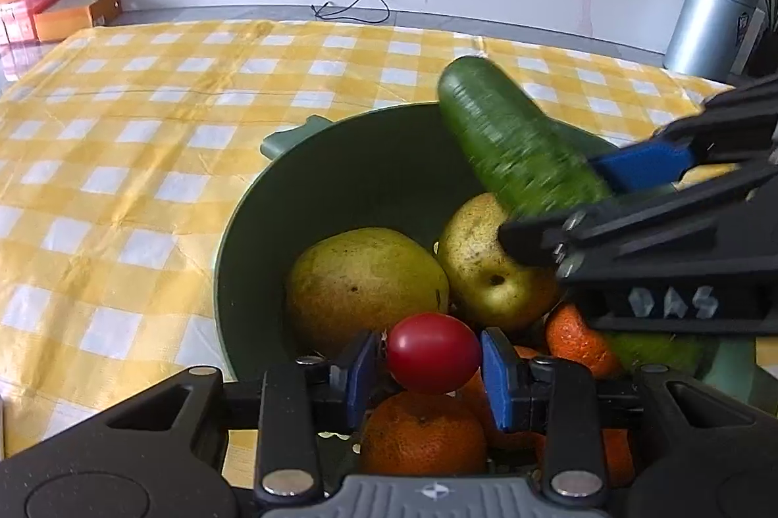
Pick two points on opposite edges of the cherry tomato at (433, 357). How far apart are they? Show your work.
Real size ≈ 2.6 cm
Endpoints: (433, 313), (433, 394)
Size in the image = 394 - 313 = 81 px
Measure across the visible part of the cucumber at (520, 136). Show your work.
Real size ≈ 3.5 cm
Endpoints: (476, 175), (546, 115)
Size in the image = √((546 - 476)² + (175 - 115)²) = 92 px
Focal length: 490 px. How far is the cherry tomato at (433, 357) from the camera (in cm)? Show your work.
Distance = focal length × real size / size in the image = 490 × 2.6 / 81 = 15.7 cm
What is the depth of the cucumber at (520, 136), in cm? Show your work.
Distance = focal length × real size / size in the image = 490 × 3.5 / 92 = 18.6 cm
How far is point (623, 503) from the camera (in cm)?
5.3
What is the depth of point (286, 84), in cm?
39.0
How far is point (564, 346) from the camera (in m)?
0.188
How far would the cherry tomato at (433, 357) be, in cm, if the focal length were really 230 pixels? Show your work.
Distance = focal length × real size / size in the image = 230 × 2.6 / 81 = 7.4 cm
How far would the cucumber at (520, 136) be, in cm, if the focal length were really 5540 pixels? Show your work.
Distance = focal length × real size / size in the image = 5540 × 3.5 / 92 = 210.8 cm
